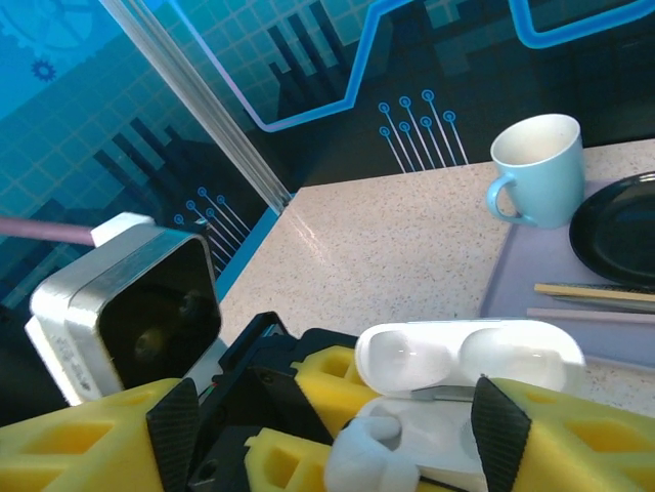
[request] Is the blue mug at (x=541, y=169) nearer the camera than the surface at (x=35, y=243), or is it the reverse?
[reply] The blue mug at (x=541, y=169)
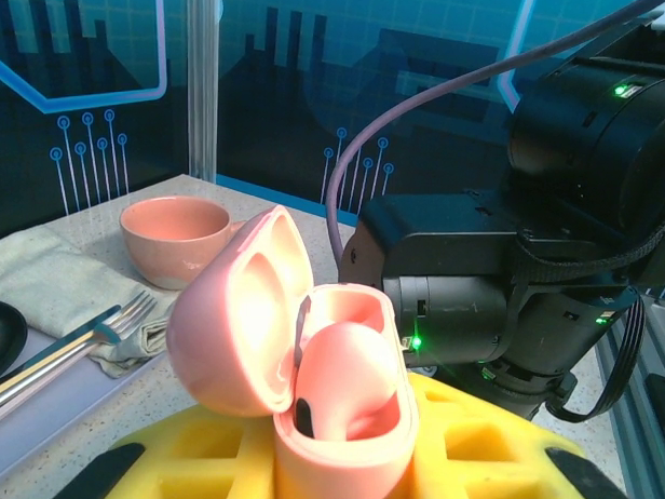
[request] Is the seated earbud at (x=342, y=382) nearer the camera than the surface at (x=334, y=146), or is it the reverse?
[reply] The seated earbud at (x=342, y=382)
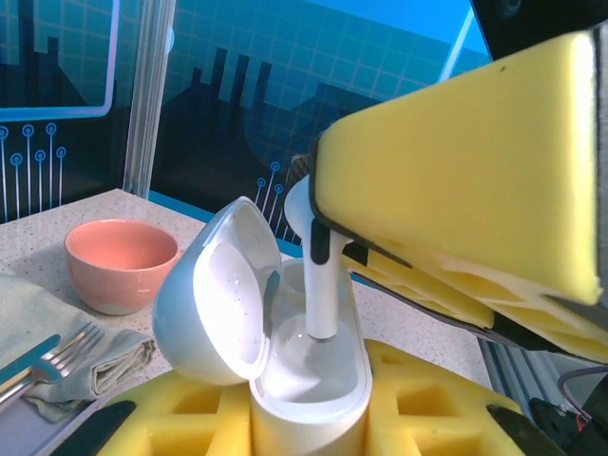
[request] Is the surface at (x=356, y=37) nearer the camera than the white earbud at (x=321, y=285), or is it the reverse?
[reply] The white earbud at (x=321, y=285)
